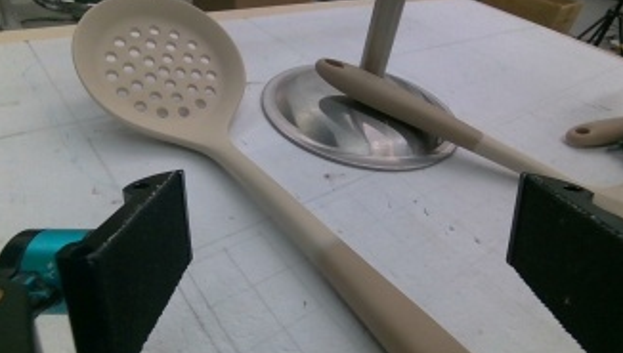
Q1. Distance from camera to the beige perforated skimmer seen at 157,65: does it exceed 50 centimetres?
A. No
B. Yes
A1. A.

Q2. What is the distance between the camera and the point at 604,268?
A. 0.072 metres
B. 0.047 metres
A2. A.

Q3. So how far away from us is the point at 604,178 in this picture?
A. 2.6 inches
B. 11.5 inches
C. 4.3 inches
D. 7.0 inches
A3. B.

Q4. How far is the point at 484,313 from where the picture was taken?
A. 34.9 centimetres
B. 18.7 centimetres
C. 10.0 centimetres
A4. B.

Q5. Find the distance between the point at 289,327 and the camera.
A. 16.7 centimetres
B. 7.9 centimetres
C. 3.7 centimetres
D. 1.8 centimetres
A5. A.

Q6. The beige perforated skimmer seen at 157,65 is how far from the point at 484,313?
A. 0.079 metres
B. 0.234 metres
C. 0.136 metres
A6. B.

